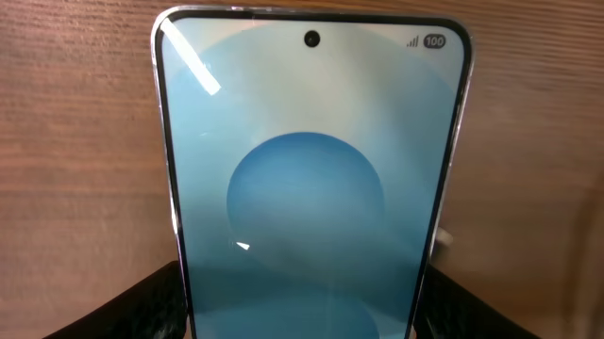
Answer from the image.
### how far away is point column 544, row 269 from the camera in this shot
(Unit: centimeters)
17.3 centimeters

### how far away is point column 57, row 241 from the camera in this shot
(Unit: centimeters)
13.8 centimeters

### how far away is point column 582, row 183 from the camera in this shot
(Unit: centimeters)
15.3 centimeters

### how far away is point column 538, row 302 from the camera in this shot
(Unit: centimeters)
18.3 centimeters

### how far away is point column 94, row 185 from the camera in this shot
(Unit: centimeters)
13.0 centimeters

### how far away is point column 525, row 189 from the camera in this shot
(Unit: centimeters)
15.1 centimeters

